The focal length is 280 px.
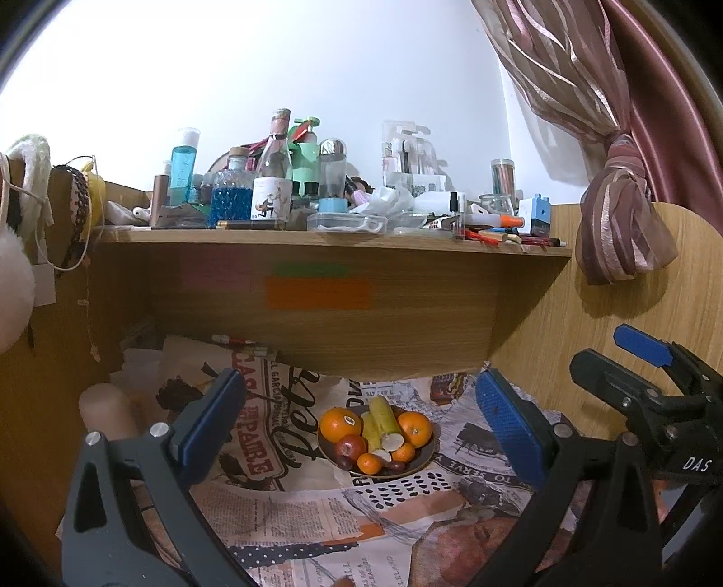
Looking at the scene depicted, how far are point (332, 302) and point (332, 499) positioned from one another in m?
0.359

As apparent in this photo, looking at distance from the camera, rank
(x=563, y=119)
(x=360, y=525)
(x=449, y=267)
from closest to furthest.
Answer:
(x=360, y=525) → (x=563, y=119) → (x=449, y=267)

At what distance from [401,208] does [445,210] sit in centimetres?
6.2

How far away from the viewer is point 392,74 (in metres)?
0.489

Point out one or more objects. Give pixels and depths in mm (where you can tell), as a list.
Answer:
- wooden shelf (316, 235): 301 mm
- red apple (350, 445): 359 mm
- beige cylinder (105, 408)
- dark plate (427, 454): 374 mm

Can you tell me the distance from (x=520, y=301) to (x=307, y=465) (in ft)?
1.718

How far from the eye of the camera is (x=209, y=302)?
1.609 feet

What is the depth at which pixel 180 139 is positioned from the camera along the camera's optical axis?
0.322m

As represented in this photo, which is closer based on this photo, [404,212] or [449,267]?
[404,212]

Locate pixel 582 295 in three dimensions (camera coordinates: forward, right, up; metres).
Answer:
(0.367, 0.380, -0.007)

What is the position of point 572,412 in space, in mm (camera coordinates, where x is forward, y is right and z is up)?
(357, 380, -219)

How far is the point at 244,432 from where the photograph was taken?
0.398 meters

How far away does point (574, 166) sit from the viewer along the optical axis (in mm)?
390

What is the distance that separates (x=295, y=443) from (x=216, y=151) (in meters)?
0.566

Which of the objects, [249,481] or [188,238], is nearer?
[188,238]

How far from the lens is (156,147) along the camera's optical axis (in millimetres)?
410

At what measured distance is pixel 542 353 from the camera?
459mm

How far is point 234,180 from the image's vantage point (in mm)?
314
